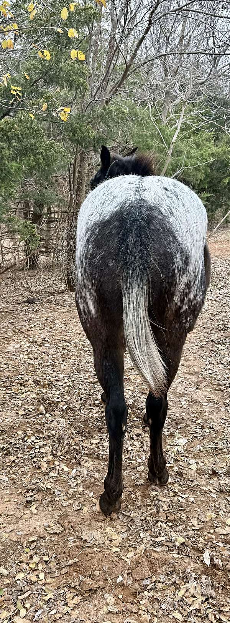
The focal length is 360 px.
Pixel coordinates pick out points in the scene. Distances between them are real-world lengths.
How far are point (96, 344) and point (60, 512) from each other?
1.10 m

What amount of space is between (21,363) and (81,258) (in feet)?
8.72

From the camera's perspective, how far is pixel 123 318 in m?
1.76

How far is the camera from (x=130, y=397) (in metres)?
3.53

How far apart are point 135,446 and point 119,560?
0.99 meters

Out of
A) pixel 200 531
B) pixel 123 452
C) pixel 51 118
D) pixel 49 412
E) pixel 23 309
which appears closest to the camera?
pixel 200 531

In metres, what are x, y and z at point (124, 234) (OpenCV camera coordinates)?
(0.05, -0.37, 1.71)

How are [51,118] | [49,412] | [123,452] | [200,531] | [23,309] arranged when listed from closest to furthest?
1. [200,531]
2. [123,452]
3. [49,412]
4. [51,118]
5. [23,309]

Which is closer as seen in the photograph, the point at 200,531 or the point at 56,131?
the point at 200,531

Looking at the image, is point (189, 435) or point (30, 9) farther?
point (189, 435)

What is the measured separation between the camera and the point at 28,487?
241 cm

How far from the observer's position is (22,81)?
4.57 metres

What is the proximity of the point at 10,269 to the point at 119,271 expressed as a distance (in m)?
5.56

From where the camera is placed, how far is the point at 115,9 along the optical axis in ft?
17.6

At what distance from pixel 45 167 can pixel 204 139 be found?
22.4 feet

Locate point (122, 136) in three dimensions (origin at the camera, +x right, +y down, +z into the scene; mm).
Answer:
(128, -3151, 6441)

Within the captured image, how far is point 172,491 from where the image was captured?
2.37 m

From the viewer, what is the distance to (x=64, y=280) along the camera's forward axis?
749 centimetres

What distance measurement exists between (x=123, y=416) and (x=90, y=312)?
59cm

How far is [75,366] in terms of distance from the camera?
4238 millimetres

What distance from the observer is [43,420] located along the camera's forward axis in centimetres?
315

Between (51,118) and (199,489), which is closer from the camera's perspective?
(199,489)

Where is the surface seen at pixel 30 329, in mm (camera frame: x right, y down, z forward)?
(-1267, 273, 5352)
